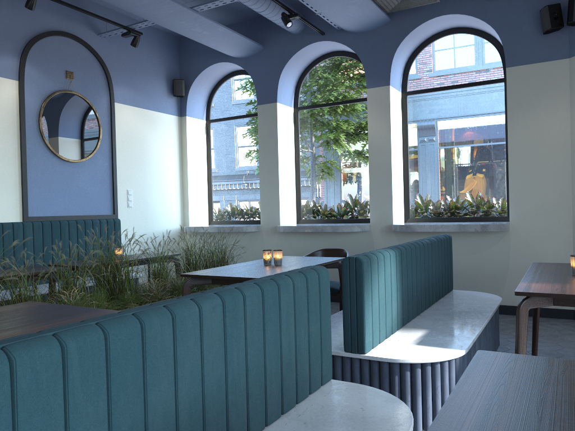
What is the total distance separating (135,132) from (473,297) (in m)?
4.91

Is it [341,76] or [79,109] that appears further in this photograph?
[341,76]

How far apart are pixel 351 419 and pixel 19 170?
4945 millimetres

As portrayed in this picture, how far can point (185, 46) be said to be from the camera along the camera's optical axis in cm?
759

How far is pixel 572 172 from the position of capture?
5092mm

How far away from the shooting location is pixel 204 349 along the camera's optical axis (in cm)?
143

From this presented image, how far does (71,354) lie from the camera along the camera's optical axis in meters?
1.05

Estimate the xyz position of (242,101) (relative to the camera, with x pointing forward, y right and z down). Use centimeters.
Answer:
(769, -70, -176)

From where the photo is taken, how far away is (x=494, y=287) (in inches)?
216

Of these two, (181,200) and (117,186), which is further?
(181,200)

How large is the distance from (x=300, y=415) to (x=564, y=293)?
1.49 metres

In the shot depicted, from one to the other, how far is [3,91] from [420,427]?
5171 mm

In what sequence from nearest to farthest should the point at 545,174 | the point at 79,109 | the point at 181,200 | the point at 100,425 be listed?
the point at 100,425 < the point at 545,174 < the point at 79,109 < the point at 181,200

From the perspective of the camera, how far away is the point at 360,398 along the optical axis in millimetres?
1956

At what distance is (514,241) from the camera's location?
5382 millimetres

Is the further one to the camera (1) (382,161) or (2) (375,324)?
(1) (382,161)

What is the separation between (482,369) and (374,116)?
509cm

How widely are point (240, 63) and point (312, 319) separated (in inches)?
226

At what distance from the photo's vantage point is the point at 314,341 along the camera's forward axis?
2.03 metres

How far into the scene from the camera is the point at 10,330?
196 cm

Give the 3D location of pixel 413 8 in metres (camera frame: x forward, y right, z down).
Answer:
(5.86, 1.48, -2.44)

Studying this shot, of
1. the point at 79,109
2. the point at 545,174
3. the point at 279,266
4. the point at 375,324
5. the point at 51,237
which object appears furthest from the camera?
the point at 79,109

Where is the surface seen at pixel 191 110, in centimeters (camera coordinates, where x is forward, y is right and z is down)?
(770, -149, -162)
